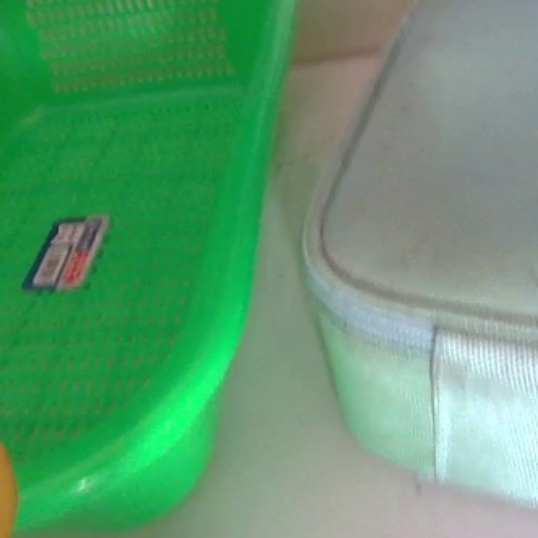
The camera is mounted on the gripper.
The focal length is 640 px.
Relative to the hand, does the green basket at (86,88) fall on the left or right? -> Left
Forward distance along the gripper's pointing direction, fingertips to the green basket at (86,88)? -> 39 cm
